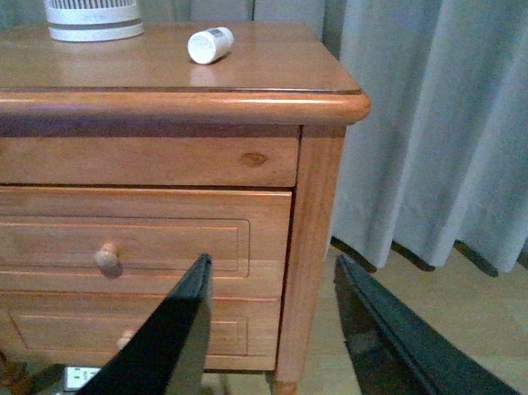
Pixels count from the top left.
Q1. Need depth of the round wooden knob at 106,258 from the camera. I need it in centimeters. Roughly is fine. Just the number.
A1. 38

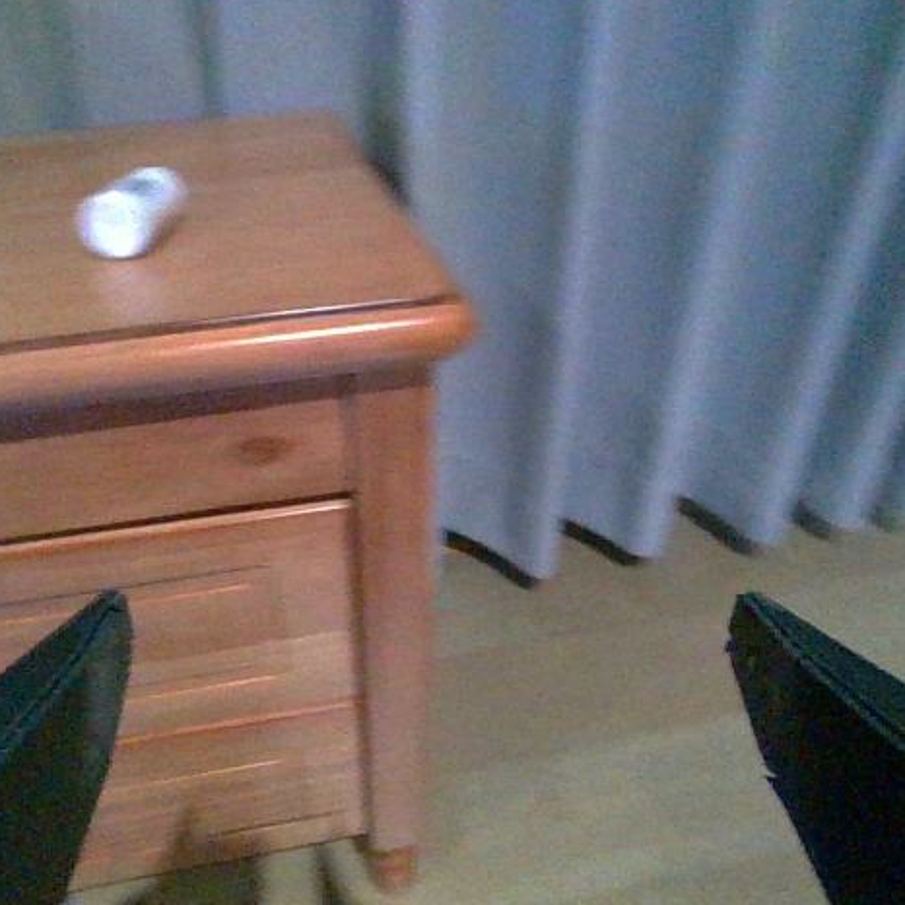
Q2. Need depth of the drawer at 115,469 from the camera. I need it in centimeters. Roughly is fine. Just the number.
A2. 33

